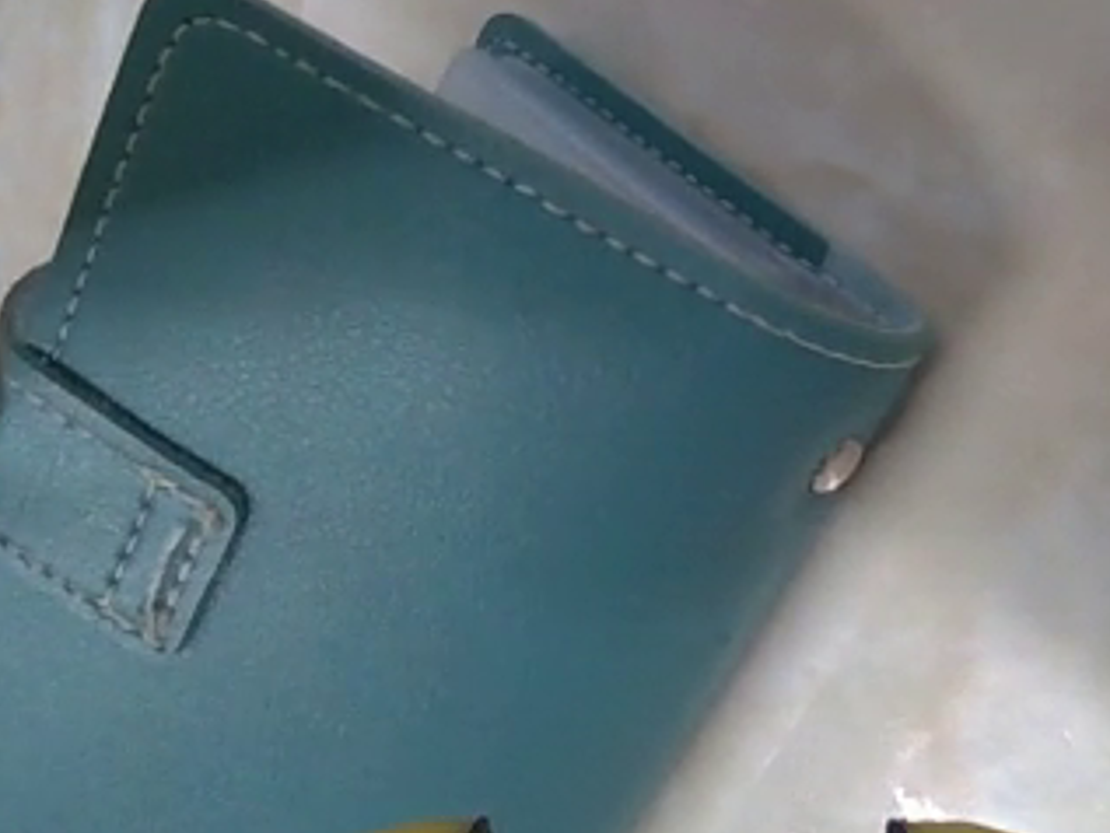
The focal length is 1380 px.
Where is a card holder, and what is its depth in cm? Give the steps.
Location: (414, 456)
Endpoints: (7, 303), (708, 706)
Size in the image = √((708 - 7)² + (706 - 303)²) = 809 px
Physical size ≈ 8.0 cm
Depth = focal length × physical size / size in the image = 1380 × 8.0 / 809 = 13.6 cm
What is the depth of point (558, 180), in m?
0.12
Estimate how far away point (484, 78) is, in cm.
16.0
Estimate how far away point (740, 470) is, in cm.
12.9
